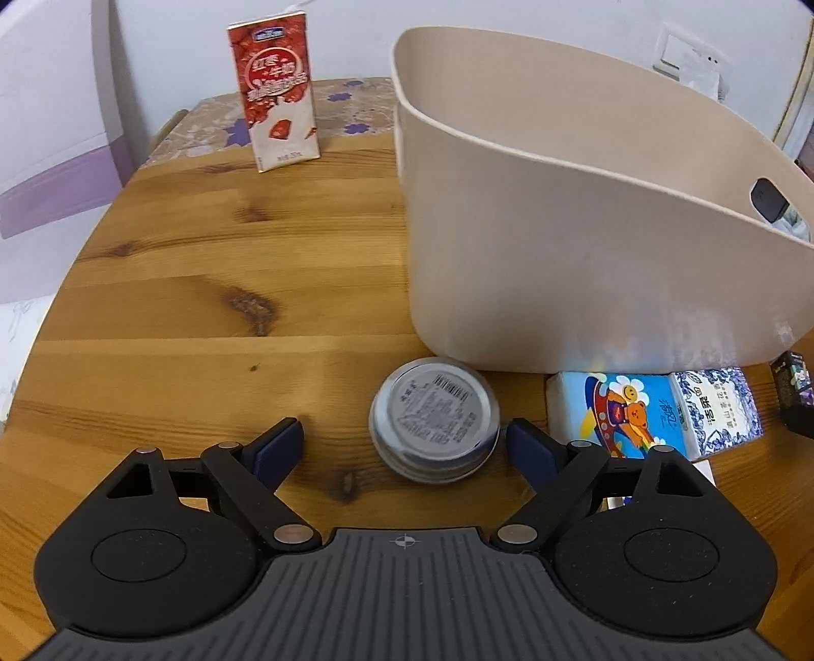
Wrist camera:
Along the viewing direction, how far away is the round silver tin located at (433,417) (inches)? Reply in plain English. Estimated at 5.6 inches.
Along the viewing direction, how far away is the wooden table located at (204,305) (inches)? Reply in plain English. Estimated at 7.7 inches.
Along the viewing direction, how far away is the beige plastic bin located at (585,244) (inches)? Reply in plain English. Estimated at 3.6 inches.
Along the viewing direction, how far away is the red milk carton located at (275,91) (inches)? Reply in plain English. Estimated at 8.9 inches.
